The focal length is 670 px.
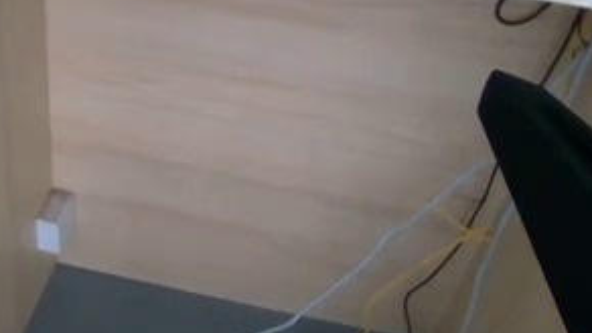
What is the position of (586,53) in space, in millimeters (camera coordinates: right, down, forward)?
(347, -140, 873)

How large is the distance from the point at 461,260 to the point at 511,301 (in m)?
0.162

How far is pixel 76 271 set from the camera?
3.952ft

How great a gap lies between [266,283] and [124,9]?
22.78 inches

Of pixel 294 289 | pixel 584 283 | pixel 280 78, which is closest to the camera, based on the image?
pixel 584 283

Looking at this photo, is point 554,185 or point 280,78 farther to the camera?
point 280,78

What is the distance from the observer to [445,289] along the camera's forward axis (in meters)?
1.200

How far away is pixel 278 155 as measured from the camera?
1.037 metres

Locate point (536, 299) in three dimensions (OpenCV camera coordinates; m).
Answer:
(0.300, 0.171, 0.937)

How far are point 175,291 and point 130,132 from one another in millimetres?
354

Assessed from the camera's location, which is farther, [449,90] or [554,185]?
[449,90]

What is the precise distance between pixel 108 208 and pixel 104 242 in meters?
0.093

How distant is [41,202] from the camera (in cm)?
104.5

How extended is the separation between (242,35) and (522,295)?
519mm

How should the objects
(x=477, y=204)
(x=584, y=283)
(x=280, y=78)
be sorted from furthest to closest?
(x=477, y=204), (x=280, y=78), (x=584, y=283)

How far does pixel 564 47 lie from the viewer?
35.23 inches

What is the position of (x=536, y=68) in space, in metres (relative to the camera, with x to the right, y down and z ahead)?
(0.307, -0.131, 0.932)

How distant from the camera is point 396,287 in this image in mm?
1208

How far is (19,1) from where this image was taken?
2.573 feet

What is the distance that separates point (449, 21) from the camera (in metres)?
0.892

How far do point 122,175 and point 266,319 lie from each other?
382mm

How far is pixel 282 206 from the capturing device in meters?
1.103

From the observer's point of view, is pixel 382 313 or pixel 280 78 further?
pixel 382 313
